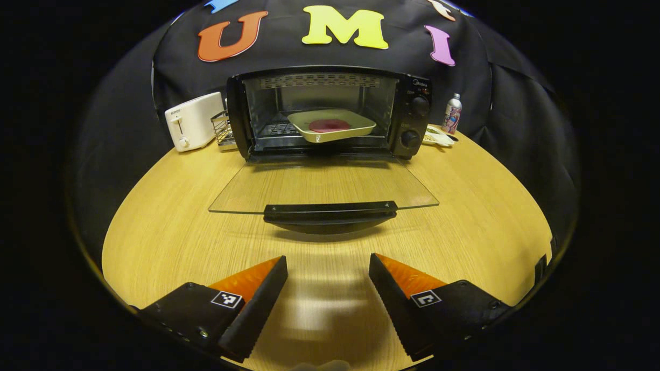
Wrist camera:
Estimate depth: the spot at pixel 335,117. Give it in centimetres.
32.0 cm
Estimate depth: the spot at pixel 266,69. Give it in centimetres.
17.7 cm
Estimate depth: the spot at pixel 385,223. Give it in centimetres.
19.4 cm
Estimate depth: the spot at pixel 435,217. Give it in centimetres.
19.8 cm
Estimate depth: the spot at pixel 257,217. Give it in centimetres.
20.0 cm
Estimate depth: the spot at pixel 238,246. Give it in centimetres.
16.3 cm
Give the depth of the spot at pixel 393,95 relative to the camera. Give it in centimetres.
21.9 cm
